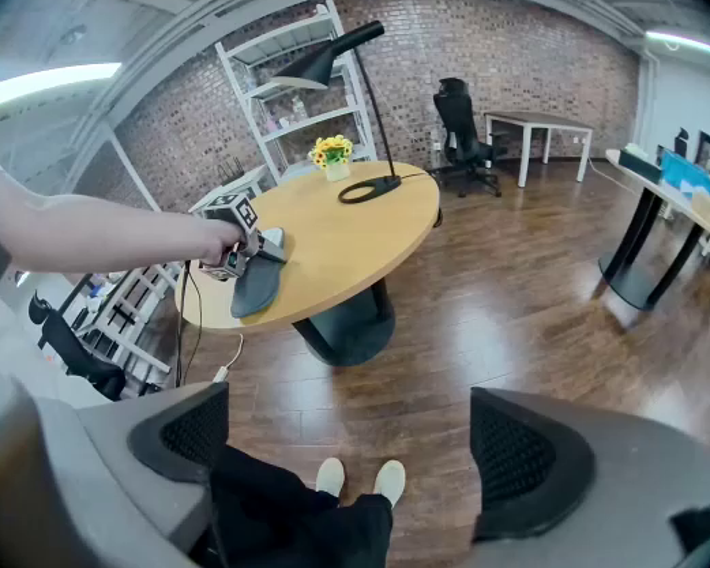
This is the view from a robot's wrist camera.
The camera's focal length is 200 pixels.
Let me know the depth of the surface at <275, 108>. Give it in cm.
186.9 centimetres
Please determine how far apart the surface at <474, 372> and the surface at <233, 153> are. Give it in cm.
346.8 centimetres
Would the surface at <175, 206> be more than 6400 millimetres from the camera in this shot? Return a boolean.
false
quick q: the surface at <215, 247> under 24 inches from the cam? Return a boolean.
true
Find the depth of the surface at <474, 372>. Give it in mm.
917 millimetres
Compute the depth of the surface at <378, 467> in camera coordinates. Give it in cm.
74.4 centimetres
